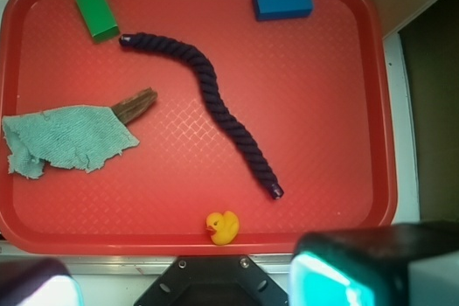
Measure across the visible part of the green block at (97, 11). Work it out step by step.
Real span ≈ 3.2 cm
Opposite edges: (83, 18), (110, 6)
Apparent span = √((110 − 83)² + (18 − 6)²) = 30 px
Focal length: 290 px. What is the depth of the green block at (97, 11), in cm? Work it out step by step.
Distance = focal length × real span ÷ apparent span = 290 × 3.2 ÷ 30 = 30.9 cm
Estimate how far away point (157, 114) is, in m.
0.309
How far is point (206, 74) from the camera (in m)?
0.305
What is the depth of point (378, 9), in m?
0.313
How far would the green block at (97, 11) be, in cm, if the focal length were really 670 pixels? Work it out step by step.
Distance = focal length × real span ÷ apparent span = 670 × 3.2 ÷ 30 = 71.5 cm
